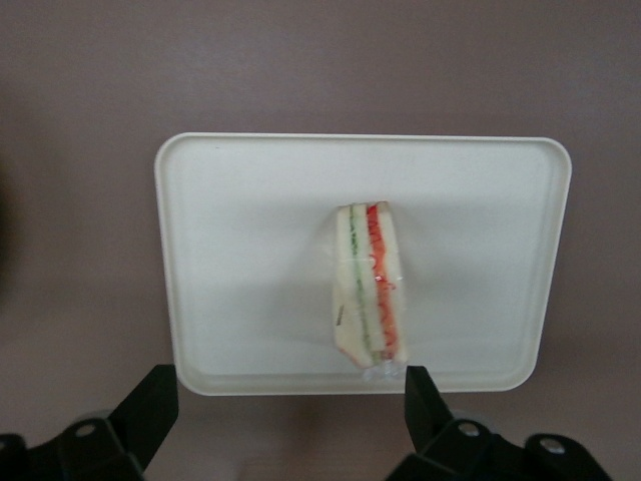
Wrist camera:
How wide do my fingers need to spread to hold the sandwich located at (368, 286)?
2.5in.
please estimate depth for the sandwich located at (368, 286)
12.7in.
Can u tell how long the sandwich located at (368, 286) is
6.0in.
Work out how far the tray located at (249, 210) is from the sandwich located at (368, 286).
5.2in.
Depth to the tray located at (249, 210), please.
14.3in.
